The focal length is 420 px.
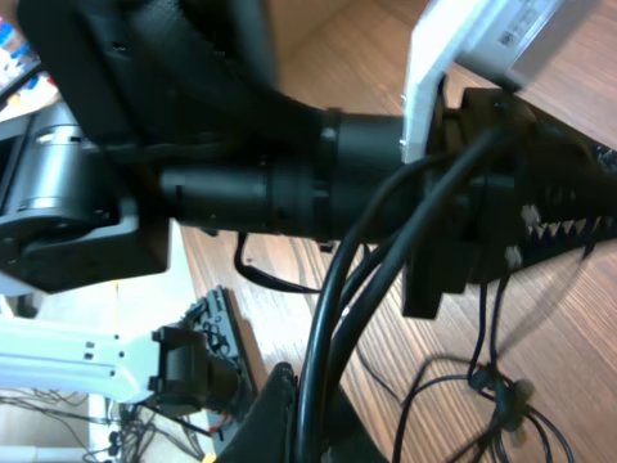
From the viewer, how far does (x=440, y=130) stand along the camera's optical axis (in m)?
0.15

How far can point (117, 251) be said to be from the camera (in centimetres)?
16.8

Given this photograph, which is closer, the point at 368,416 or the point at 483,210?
the point at 483,210

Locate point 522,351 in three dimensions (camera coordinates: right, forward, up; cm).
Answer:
(21.2, 41.4, -11.9)

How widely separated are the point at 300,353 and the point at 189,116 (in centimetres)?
43.6

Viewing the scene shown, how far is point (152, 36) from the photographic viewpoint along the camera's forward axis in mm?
111

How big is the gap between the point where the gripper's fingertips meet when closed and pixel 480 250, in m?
0.09

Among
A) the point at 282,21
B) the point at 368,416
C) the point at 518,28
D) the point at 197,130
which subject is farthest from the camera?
the point at 282,21

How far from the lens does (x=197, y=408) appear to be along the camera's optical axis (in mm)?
438

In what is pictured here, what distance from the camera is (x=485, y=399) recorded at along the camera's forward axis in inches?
16.20

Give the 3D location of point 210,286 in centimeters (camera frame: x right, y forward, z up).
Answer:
(-15.5, 65.6, -8.6)

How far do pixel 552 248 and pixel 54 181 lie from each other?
197 mm

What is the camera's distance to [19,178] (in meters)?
0.16

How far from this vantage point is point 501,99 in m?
0.17

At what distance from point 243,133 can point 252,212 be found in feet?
0.11

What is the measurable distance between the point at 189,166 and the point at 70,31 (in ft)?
0.20

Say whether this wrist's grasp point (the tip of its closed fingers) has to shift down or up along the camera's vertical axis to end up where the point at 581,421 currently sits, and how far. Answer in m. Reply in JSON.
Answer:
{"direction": "down", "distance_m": 0.134}

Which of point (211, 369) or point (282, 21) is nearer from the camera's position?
point (211, 369)

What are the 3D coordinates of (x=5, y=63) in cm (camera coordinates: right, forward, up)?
(-119.6, 161.5, 66.3)

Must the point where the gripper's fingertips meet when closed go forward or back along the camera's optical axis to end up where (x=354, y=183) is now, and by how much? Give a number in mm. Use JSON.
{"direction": "forward", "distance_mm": 64}

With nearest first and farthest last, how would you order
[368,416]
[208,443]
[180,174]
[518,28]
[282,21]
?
1. [518,28]
2. [180,174]
3. [368,416]
4. [208,443]
5. [282,21]

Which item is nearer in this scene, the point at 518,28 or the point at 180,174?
the point at 518,28

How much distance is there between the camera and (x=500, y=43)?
125 mm

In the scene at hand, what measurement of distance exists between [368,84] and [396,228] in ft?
1.88

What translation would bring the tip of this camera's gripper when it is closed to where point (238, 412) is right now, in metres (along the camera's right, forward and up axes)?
(-0.084, 0.409, -0.184)

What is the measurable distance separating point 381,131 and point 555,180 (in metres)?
0.06

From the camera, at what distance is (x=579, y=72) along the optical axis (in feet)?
1.68
